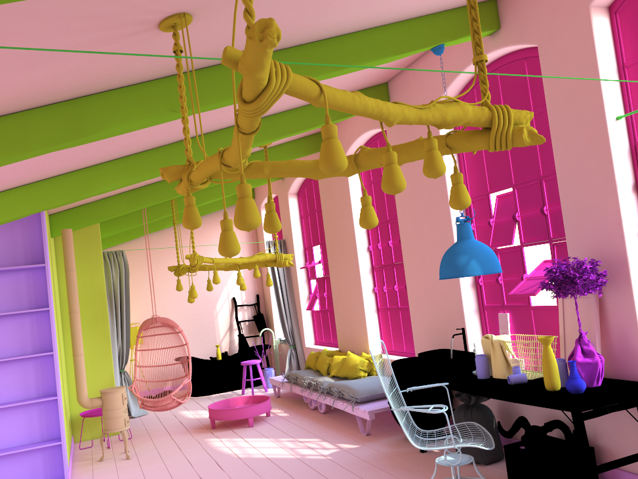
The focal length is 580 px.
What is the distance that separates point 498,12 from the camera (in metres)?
5.25

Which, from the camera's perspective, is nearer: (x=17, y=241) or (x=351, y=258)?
(x=17, y=241)

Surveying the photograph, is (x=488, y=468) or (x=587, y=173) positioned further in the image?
(x=488, y=468)

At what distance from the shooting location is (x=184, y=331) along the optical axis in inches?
471

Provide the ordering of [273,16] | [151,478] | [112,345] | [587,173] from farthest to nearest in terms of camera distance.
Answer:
[112,345] → [151,478] → [587,173] → [273,16]

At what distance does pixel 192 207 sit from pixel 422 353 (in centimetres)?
347

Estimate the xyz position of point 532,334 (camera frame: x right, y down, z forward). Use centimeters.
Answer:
(201, 90, 547)

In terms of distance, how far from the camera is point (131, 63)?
3.61 m

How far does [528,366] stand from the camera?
16.7ft

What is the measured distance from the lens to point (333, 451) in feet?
20.2

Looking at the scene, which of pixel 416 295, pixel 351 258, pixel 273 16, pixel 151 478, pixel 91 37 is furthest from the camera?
pixel 351 258

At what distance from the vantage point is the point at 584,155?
14.8ft

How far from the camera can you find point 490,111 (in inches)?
103

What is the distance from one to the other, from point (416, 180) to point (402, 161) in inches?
151

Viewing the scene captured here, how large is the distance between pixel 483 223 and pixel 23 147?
4.27 metres

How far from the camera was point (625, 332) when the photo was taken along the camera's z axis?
14.0 feet

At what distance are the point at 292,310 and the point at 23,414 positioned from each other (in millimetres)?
5394

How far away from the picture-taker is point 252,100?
193 cm

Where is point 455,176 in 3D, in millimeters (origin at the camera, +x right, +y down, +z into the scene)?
(637, -292, 2725)

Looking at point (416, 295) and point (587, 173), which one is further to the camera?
point (416, 295)

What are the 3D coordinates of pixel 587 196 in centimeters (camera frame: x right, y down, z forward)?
(207, -33, 450)

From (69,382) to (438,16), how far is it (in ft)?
22.1

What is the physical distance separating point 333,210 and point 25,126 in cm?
564
